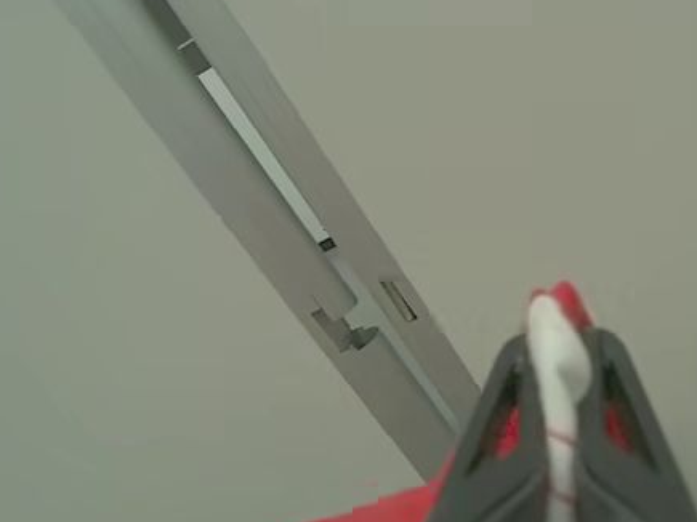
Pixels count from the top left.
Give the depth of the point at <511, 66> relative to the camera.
Around 45.2 centimeters.
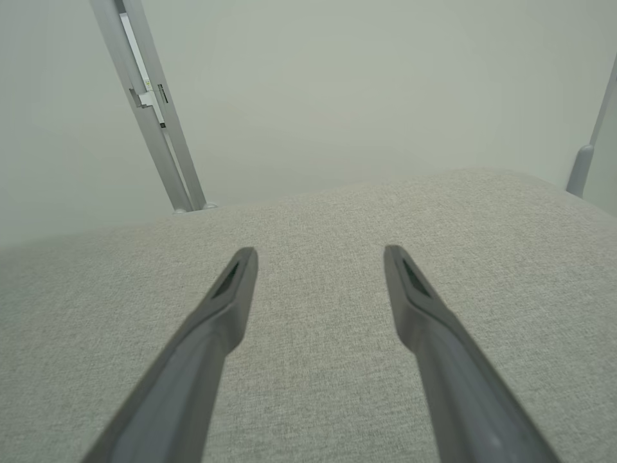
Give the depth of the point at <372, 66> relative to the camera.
Around 62.1 centimeters.
